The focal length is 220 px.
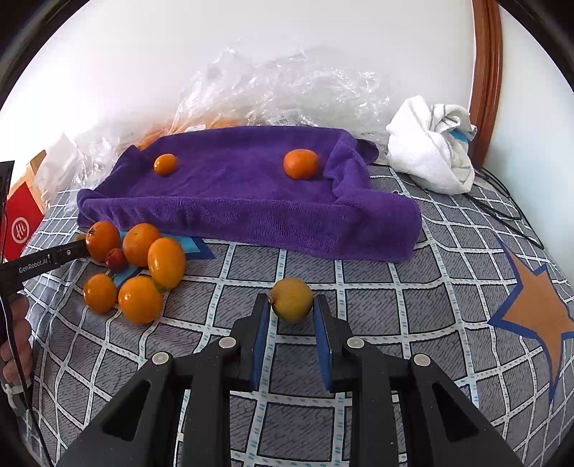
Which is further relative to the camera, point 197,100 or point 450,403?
point 197,100

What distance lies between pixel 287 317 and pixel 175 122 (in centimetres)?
45.9

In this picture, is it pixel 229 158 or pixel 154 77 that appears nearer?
pixel 229 158

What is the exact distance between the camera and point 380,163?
0.283 metres

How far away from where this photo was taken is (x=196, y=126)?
14.11 inches

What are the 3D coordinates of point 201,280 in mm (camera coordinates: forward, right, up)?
(157, -68, -27)

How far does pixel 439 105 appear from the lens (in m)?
0.222

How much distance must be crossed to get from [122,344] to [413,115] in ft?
1.331

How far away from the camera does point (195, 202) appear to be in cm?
16.6

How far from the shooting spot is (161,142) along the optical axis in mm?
319

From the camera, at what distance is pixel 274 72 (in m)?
0.333

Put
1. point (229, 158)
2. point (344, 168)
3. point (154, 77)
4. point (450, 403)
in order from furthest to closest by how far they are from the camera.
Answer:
1. point (154, 77)
2. point (229, 158)
3. point (344, 168)
4. point (450, 403)

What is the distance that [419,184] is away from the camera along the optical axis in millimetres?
245

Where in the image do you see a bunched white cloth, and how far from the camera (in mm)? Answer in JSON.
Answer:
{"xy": [431, 151], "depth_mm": 204}

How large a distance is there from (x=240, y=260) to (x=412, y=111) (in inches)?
12.23

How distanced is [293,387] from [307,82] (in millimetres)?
438

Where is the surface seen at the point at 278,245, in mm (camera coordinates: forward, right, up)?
(174, -10, -1)

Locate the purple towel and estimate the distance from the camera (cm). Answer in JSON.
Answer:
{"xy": [233, 200], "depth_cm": 16.3}

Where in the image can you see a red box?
(20,222)

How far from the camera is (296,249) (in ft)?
0.561
